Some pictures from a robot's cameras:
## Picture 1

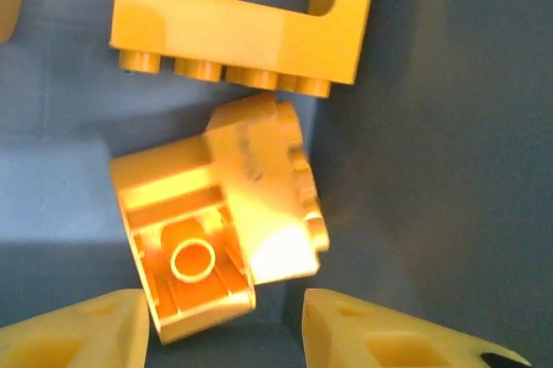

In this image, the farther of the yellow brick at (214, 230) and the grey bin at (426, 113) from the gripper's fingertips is the grey bin.
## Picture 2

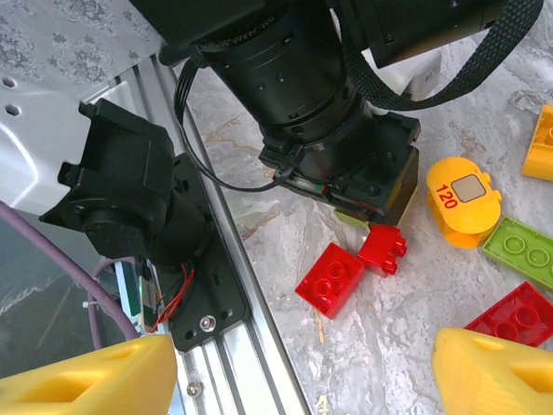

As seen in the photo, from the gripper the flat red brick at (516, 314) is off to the right.
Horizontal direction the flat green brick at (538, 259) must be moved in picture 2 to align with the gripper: left.
